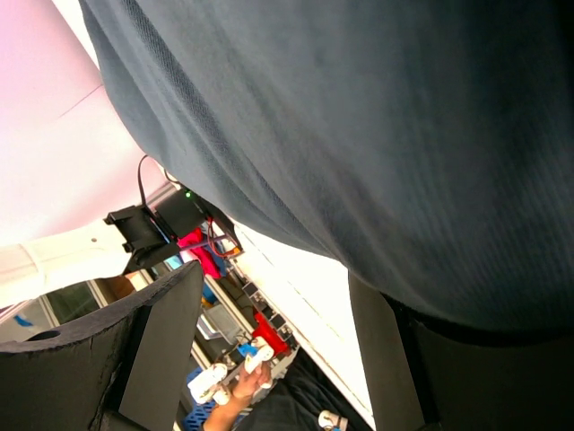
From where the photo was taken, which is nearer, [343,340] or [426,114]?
[426,114]

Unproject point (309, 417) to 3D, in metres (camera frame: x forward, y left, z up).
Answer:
(1.109, -0.066, -0.629)

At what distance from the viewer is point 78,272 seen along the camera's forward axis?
411 mm

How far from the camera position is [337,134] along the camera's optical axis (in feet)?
0.217

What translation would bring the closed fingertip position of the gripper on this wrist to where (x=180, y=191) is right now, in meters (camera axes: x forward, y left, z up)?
(0.374, 0.155, 0.058)

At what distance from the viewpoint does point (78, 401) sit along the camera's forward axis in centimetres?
6.1

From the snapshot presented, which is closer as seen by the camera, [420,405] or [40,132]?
[420,405]

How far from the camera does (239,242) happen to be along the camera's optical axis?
52.1 centimetres

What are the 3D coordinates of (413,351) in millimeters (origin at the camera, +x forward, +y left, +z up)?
(75, -27, -28)

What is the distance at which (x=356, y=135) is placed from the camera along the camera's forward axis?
6.3 cm

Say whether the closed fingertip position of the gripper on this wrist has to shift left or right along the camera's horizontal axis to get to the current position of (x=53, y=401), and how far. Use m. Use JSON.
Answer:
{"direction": "left", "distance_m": 0.033}

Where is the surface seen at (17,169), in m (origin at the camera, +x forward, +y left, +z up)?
(0.619, 0.480, 0.086)

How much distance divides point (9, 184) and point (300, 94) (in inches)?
29.62

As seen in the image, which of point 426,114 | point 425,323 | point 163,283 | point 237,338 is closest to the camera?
point 426,114

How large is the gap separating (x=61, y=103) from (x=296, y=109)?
2.239 feet

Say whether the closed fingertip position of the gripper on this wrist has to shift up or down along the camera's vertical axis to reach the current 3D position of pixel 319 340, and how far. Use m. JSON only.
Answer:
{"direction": "down", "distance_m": 0.166}

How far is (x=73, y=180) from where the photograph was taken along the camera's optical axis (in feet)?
2.327

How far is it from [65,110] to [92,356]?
687 millimetres

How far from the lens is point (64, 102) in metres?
0.603

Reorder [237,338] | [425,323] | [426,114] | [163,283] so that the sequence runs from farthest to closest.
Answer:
1. [237,338]
2. [163,283]
3. [425,323]
4. [426,114]

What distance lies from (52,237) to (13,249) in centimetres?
4.3

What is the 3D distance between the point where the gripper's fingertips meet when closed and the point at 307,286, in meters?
0.189

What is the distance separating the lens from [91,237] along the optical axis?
433mm

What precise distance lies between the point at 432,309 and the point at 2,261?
1.391 ft

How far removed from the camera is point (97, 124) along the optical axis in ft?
2.196

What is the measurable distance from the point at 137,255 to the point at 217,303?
217.5 cm

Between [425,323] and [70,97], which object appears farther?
[70,97]
